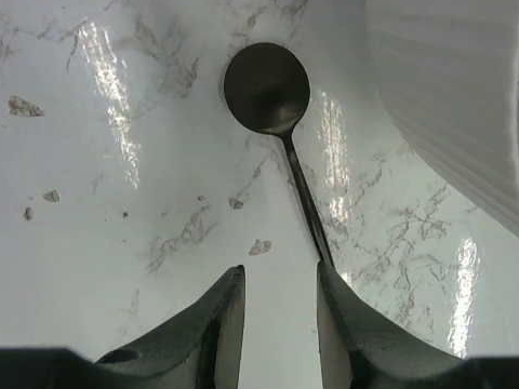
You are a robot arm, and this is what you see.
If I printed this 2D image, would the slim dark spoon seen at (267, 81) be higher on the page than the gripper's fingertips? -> yes
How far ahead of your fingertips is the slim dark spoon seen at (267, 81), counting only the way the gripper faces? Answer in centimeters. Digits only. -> 5
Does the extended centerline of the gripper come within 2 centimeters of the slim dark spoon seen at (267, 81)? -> no
